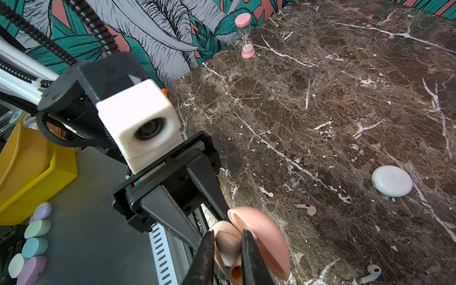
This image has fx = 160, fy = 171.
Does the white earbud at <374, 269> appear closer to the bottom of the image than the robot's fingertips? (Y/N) Y
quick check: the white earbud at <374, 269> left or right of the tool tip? right
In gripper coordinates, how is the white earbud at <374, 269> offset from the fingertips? right by 0.217 meters; down by 0.164 meters; forward by 0.068 meters
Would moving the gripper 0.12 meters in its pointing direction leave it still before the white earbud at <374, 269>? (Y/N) N
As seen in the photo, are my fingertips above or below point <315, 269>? above
